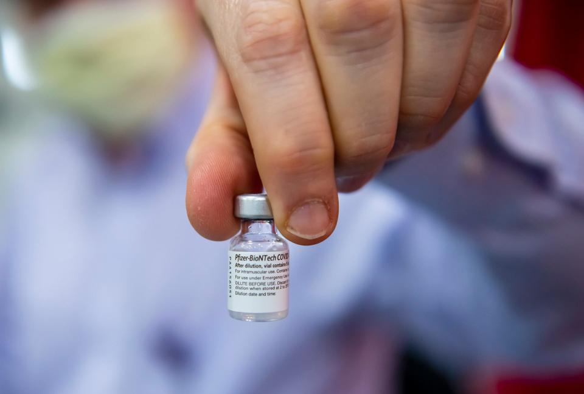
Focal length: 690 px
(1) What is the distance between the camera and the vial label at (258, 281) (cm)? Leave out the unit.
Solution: 19.2
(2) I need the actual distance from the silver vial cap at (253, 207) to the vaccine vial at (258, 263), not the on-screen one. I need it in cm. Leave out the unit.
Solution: 1.6
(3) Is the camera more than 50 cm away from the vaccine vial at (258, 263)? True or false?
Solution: False
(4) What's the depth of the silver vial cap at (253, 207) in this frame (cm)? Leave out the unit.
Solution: 19.2
